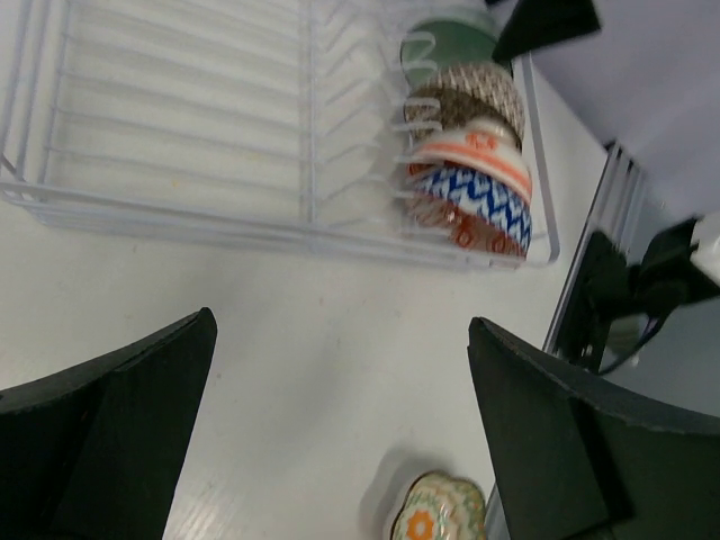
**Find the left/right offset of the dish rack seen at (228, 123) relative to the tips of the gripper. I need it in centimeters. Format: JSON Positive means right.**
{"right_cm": -10.9}

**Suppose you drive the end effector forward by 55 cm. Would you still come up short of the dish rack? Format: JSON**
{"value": false}

